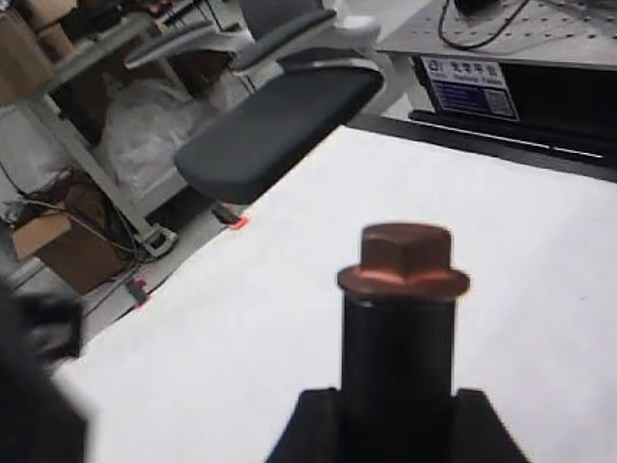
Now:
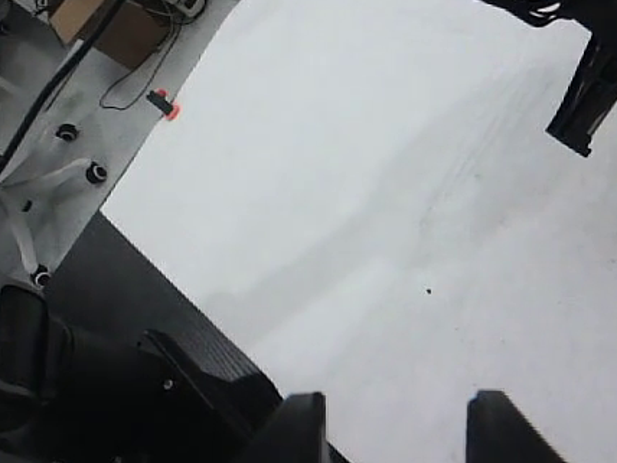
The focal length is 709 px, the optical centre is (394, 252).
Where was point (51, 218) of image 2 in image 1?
out of view
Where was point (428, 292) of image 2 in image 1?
out of view
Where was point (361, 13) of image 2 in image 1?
[222, 370]
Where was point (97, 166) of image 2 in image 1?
hidden
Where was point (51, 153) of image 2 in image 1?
out of view
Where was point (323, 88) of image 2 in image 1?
[153, 450]
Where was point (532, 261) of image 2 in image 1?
out of view
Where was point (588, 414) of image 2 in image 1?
out of view
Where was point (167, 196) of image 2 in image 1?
out of view
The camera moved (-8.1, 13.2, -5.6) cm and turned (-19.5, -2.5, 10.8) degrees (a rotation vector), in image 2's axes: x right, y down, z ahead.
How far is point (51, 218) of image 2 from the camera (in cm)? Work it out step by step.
Same point in image 1: out of view, so can't triangulate
Depth by eye ≈ 235.6 cm
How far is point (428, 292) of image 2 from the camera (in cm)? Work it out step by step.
Same point in image 1: out of view, so can't triangulate
Depth by eye ≈ 47.3 cm
